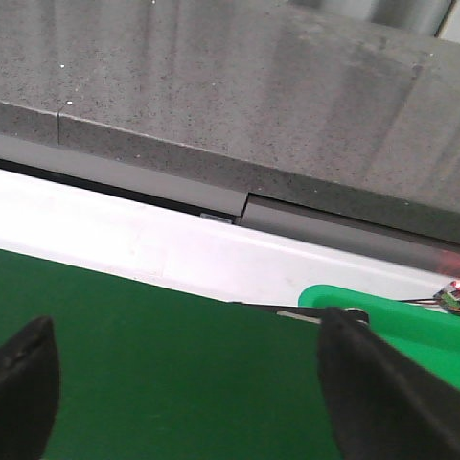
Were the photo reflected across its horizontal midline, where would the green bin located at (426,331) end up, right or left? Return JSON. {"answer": "right"}
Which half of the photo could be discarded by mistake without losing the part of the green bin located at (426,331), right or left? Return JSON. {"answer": "left"}
